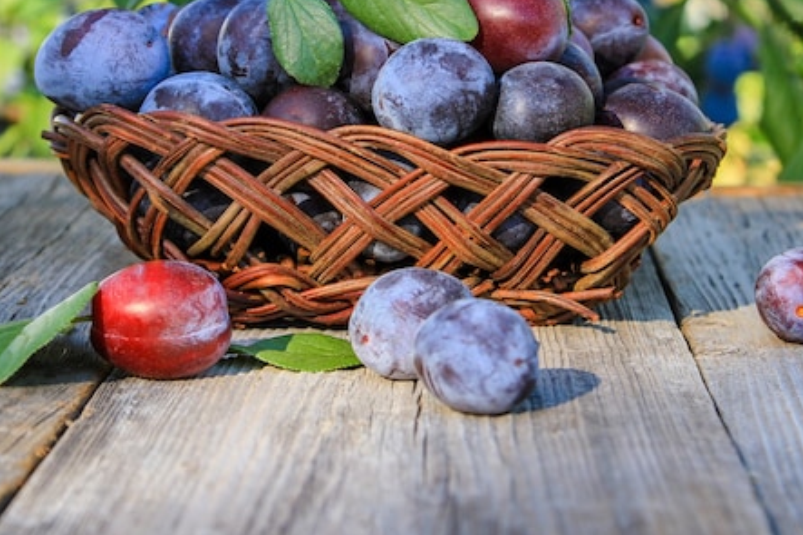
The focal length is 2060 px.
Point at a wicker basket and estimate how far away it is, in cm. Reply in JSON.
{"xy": [394, 220], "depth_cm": 63.7}
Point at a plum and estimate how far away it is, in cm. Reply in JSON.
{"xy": [162, 320], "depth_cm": 61.7}
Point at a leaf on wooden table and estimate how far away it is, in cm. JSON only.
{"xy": [15, 340], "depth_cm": 61.2}
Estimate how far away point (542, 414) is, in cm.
58.9
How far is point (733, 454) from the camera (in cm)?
56.2
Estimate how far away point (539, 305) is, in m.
0.666
